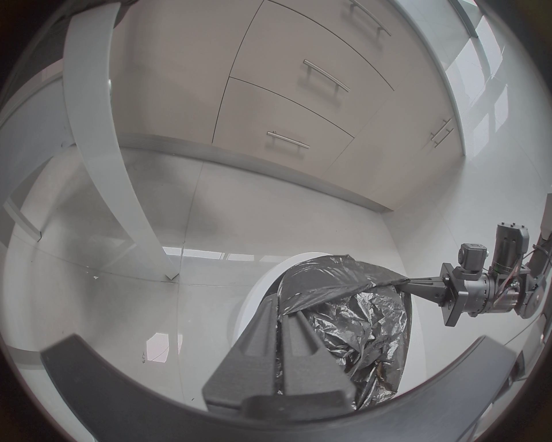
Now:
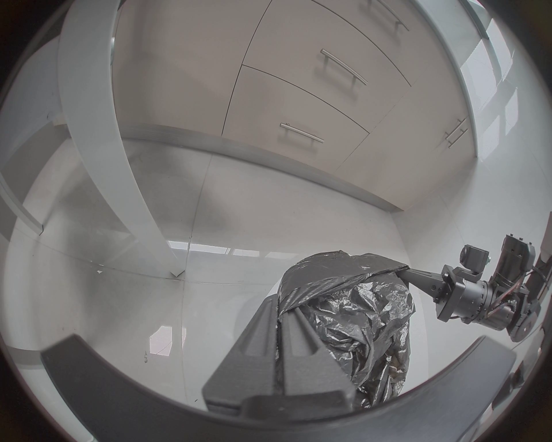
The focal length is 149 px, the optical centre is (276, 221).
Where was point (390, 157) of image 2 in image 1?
[376, 159]
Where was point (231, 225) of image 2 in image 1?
[222, 230]
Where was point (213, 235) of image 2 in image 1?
[205, 240]
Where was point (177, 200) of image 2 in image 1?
[170, 207]
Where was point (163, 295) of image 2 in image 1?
[159, 298]
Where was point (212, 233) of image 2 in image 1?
[204, 237]
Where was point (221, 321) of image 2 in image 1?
[214, 321]
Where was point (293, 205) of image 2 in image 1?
[282, 209]
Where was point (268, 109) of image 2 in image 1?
[256, 118]
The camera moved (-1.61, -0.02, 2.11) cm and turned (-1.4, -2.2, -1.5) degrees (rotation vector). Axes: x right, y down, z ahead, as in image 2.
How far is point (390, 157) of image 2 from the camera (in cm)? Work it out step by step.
Same point in image 1: (376, 159)
Lens distortion: too large to triangulate
Depth ≈ 50.6 cm
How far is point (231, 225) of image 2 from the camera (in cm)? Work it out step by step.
Same point in image 1: (222, 230)
Lens distortion: small
With the camera's turn undone = (222, 230) rotated by (1.4, 2.2, 1.5) degrees = (228, 225)
Parallax in x = 228 - 231 = -3 px, too small to triangulate
Depth ≈ 41.3 cm
